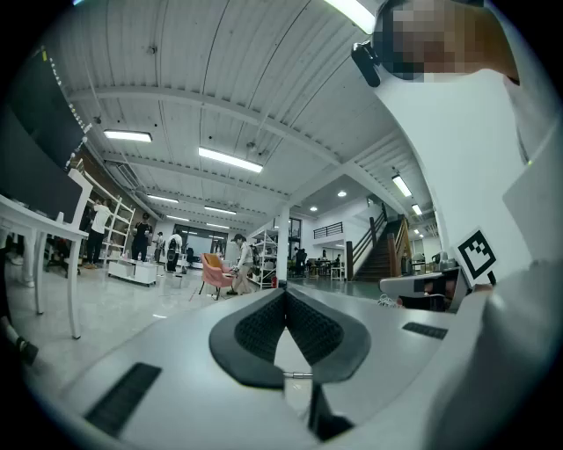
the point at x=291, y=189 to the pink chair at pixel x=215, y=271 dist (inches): 117.3
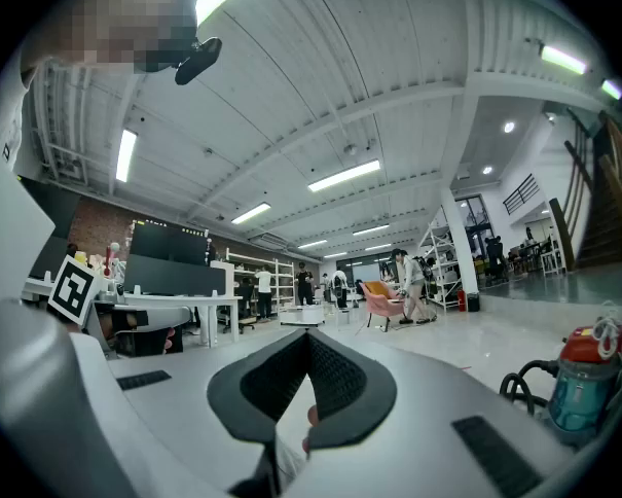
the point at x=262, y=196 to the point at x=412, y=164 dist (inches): 128.6
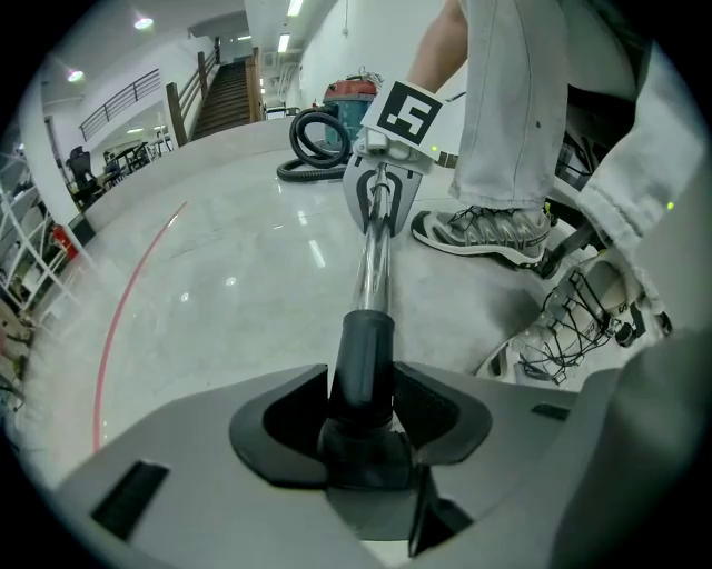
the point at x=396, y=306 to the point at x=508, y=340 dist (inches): 6.2
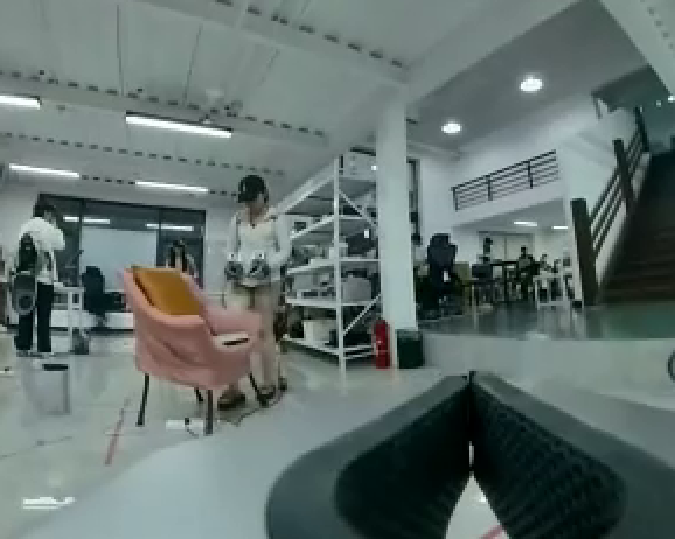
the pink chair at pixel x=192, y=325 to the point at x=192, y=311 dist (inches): 19.2
